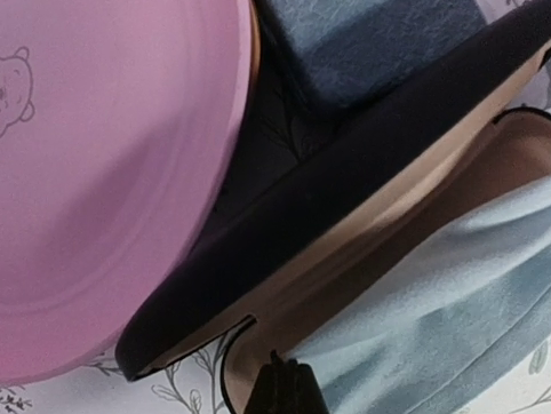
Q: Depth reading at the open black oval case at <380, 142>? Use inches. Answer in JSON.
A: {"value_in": 2.7}
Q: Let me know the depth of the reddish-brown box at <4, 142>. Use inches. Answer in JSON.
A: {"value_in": null}
